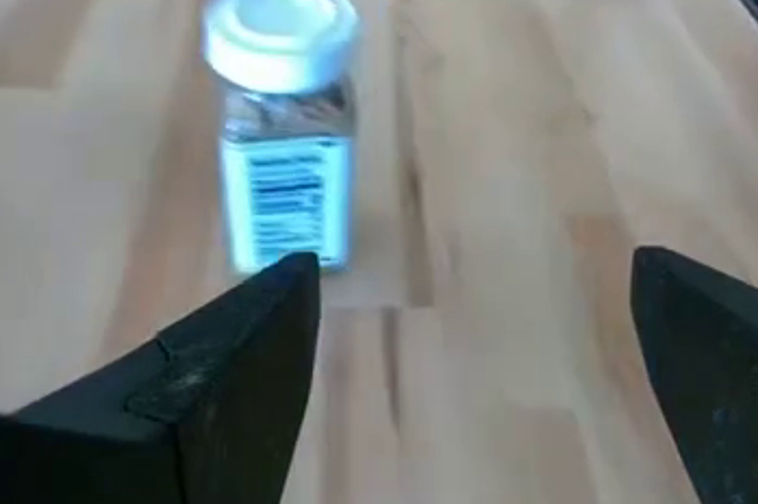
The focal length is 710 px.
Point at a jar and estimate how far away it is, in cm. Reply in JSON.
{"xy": [281, 22], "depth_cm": 20.3}
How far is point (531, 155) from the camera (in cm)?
33.5
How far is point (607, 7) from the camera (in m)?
0.441
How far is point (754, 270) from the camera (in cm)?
29.4
